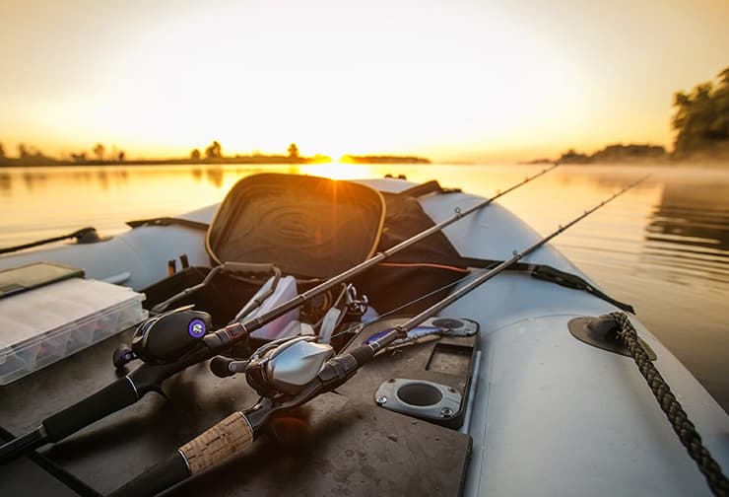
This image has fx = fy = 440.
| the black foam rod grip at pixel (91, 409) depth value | 355 millimeters. |
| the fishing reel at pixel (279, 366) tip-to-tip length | 97 millimeters. |
